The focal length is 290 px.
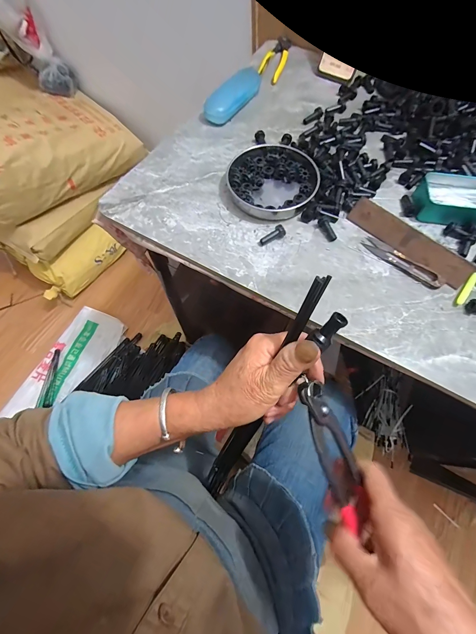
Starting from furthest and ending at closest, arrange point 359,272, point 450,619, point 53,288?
point 53,288, point 359,272, point 450,619

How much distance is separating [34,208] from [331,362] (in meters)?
1.194

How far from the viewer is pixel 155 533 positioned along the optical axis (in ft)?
0.783

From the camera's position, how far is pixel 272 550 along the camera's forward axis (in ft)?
1.230

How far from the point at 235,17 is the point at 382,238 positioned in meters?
1.572

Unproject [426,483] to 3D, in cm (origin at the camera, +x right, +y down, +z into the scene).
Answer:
(63.7, 56.5, 97.0)

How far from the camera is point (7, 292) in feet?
4.416

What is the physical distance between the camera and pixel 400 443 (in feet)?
3.278

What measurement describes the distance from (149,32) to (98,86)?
34.0cm

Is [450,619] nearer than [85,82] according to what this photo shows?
Yes

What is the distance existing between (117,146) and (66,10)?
0.506 meters

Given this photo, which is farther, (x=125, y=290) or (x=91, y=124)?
(x=125, y=290)

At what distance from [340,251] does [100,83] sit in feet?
4.694

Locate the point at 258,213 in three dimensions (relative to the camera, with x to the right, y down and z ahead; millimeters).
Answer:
(31, -159, 440)

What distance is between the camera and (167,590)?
0.207m

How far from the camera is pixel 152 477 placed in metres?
0.404

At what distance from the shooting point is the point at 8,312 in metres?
1.252

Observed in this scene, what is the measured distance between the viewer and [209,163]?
0.496 metres

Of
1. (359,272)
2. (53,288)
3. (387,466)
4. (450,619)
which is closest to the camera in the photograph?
(450,619)

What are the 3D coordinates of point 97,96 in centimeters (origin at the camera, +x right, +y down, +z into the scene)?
(-60.8, -95.3, 123.8)

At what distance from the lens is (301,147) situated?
505 millimetres

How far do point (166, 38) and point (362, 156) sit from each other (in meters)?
1.388

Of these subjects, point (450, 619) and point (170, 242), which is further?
point (170, 242)
